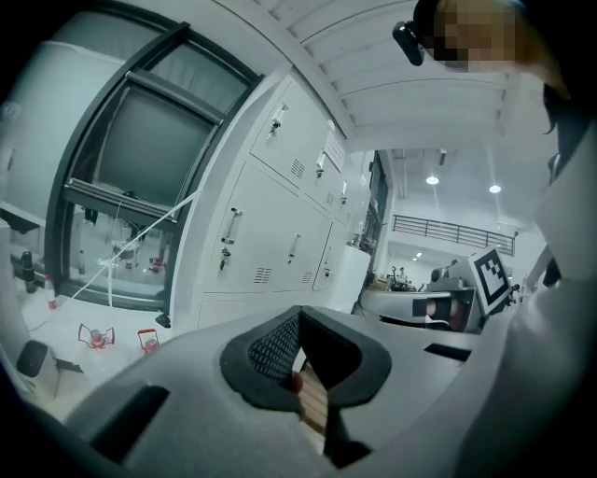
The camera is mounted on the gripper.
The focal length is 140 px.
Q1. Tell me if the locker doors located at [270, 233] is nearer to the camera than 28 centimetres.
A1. no

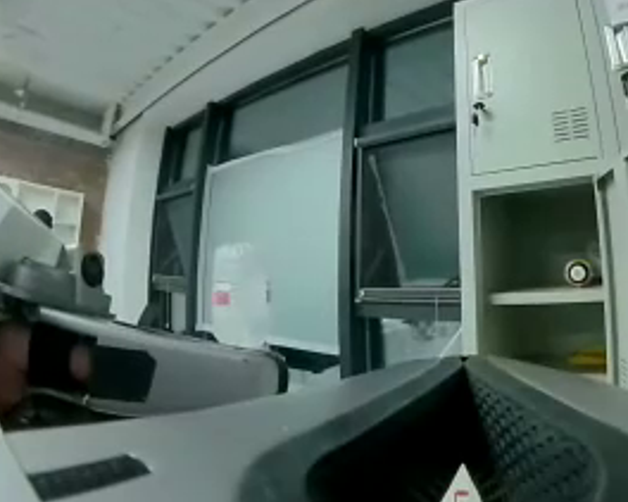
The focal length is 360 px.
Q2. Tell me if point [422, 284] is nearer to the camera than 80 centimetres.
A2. no

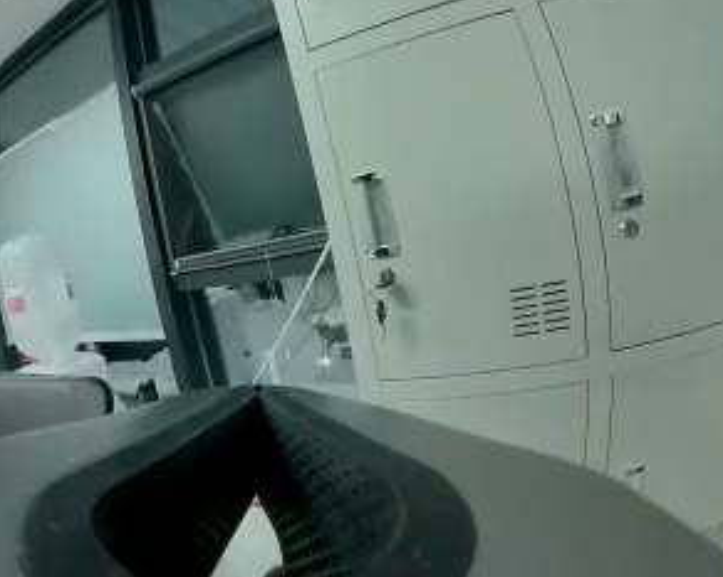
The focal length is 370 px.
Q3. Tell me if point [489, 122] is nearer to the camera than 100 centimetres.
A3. yes

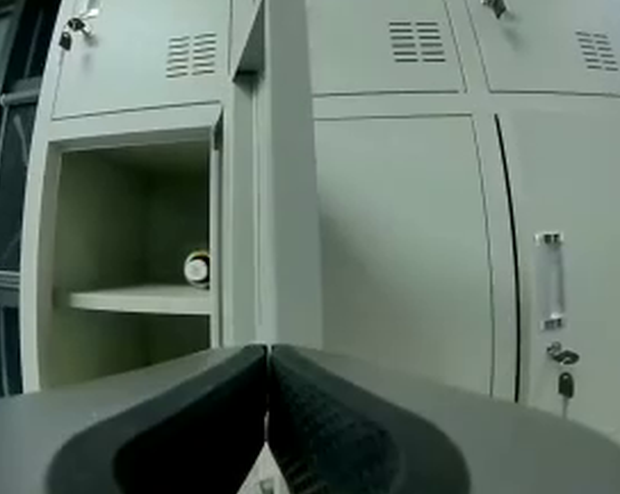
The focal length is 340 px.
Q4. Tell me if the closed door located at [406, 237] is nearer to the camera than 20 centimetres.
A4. no

